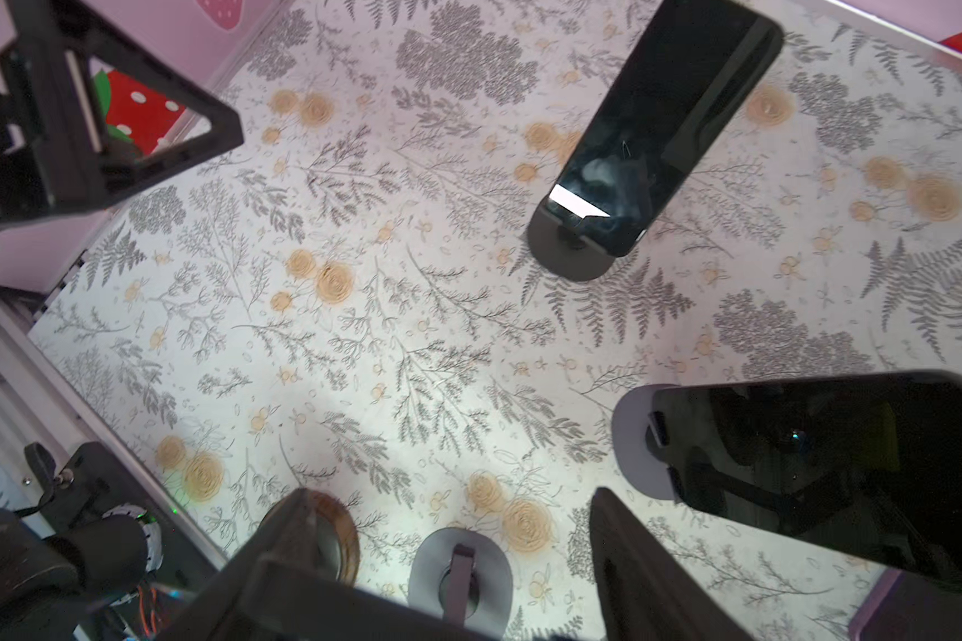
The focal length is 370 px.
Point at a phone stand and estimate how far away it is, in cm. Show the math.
Pixel: (562, 252)
Edge pixels: (530, 221), (597, 277)
Size in pixels = sqrt((597 - 530)^2 + (277 - 221)^2) = 87 px
Actual size ≈ 7.8 cm
Depth = focal length * actual size / size in pixels = 370 * 7.8 / 87 = 33.2 cm
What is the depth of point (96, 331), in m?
0.387
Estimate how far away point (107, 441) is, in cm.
36.2
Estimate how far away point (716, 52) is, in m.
0.222
